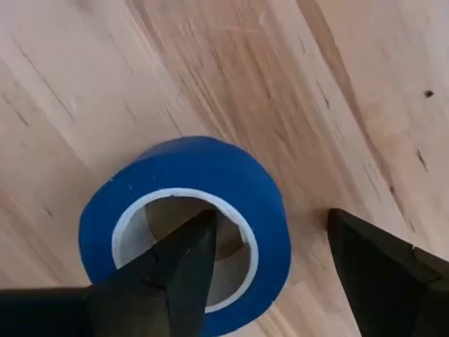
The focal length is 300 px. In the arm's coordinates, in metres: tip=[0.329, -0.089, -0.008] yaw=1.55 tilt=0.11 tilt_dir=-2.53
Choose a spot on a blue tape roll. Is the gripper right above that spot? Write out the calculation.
Blue tape roll: at (197, 163)
Spot straight below the gripper: (276, 219)
Gap right in the picture ≈ -0.024 m
Gap up in the picture ≈ 0.027 m
Picture right, in the arm's axes = (cos(yaw), sin(yaw)) = (cos(1.55), sin(1.55)) = (0.021, 1.000)
Picture up, in the arm's axes = (-sin(yaw), cos(yaw)) = (-1.000, 0.021)
Move = gap right × picture right + gap up × picture up = -0.024 × (0.021, 1.000) + 0.027 × (-1.000, 0.021) = (-0.028, -0.023) m
Target = tip + move = (0.329, -0.089) + (-0.028, -0.023) = (0.301, -0.112) m
Distance to move = √((-0.028)² + (-0.023)²) = 0.036 m
Lined up (within 0.02 m)? 0.036 ≥ 0.02, so no
